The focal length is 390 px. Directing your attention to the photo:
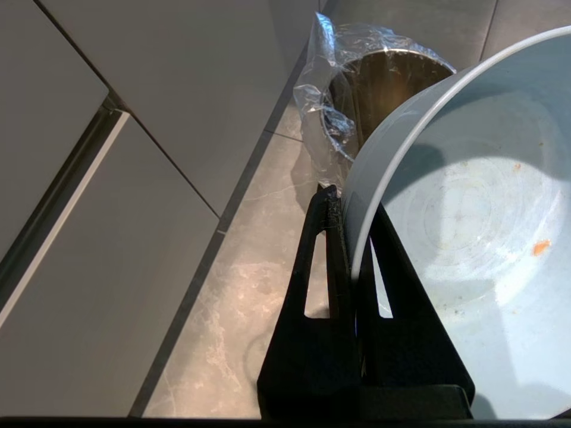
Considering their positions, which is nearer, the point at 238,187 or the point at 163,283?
the point at 163,283

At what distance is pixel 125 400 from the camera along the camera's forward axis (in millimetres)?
554

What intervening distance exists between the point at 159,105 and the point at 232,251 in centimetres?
38.7

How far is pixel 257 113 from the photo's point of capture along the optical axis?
2.216ft

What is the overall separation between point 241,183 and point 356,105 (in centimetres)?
36.2

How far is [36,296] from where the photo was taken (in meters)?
0.35

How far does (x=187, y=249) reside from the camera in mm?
594

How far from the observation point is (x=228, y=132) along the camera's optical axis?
0.60 meters

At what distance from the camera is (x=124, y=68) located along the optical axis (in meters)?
0.36

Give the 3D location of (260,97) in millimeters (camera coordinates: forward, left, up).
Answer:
(663, 42, 198)

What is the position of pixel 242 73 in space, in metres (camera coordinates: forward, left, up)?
(0.579, 0.062, 0.208)

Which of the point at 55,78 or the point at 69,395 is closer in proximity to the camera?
the point at 55,78

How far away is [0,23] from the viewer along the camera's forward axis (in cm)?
25.5

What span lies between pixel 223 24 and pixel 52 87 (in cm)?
25.1

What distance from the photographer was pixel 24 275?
0.33 metres

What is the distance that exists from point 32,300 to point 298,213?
50.3cm

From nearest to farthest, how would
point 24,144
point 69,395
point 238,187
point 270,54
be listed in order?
1. point 24,144
2. point 69,395
3. point 270,54
4. point 238,187

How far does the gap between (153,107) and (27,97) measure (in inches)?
5.45

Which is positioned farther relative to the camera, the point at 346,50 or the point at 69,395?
the point at 346,50

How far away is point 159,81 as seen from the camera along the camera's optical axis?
410mm

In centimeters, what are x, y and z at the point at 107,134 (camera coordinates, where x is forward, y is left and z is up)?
(37.7, 16.7, 7.5)

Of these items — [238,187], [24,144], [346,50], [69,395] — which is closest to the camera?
[24,144]

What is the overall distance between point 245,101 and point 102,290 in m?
0.35
